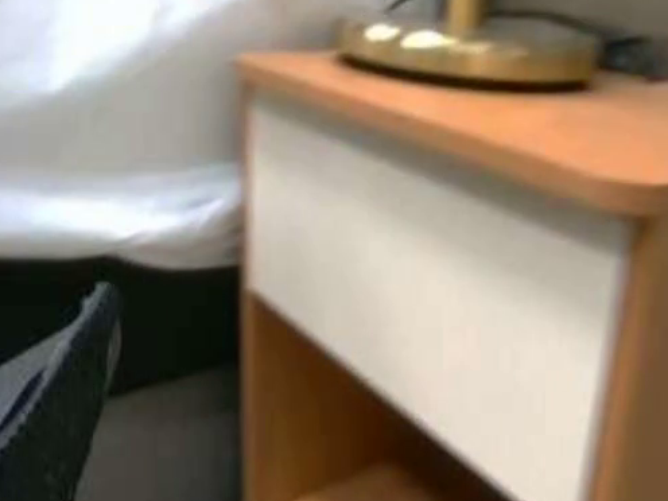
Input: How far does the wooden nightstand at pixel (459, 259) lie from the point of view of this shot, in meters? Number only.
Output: 0.40
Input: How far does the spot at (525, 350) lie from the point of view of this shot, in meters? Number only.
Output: 0.36
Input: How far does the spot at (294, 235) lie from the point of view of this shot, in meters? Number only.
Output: 0.55
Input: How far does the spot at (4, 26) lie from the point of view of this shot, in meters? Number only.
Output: 0.50
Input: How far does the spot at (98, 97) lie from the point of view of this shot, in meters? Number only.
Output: 0.54
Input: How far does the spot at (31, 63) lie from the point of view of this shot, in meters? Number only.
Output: 0.51
